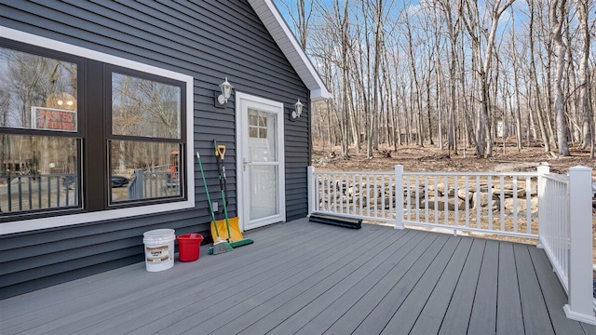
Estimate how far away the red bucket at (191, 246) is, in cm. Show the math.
Edge pixels: (189, 233), (189, 262)
Real size ≈ 31.9 cm
Apparent size = 262 - 233 = 29 px
Focal length ≈ 280 px
Depth = focal length · real size / apparent size = 280 · 31.9 / 29 = 308.0 cm
